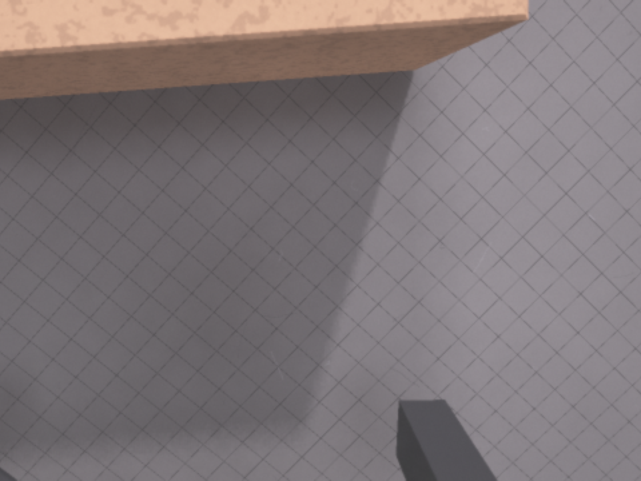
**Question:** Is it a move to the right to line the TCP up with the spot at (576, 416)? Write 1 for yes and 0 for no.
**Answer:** 1

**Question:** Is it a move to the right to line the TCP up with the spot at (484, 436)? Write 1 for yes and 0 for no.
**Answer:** 1

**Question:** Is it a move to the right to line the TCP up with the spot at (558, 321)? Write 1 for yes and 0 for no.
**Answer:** 1

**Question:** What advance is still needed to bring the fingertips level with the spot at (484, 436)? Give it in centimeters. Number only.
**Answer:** 5.6

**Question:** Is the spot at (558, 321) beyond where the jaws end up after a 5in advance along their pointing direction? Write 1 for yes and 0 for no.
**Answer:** 0

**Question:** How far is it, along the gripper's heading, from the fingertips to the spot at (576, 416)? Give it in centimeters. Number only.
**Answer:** 5.6

